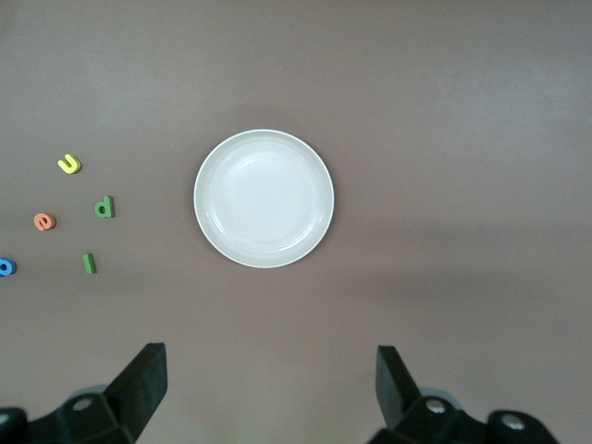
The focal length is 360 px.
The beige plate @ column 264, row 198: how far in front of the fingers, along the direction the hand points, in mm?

About 374 millimetres along the axis.

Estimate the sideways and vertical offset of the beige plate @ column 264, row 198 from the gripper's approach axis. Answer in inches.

It's 1.4 inches left and 2.1 inches up in the gripper's frame.

